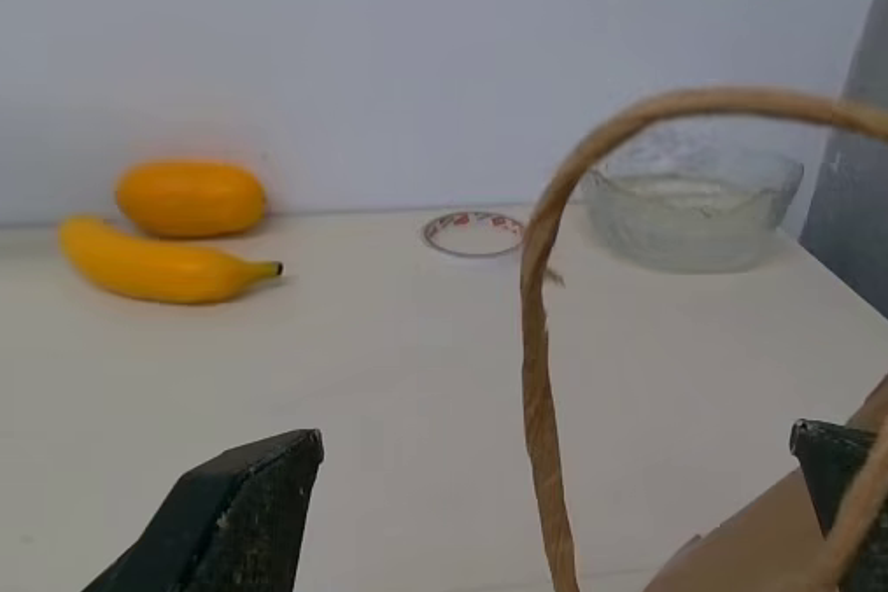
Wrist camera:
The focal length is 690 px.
how wide the banana is (centimeters)? A rough figure will do. Leave out the unit. -> 4
Work out how far the banana is from the camera's viewpoint. I need it in centimeters. A rough figure will do. Leave out the unit. -> 47
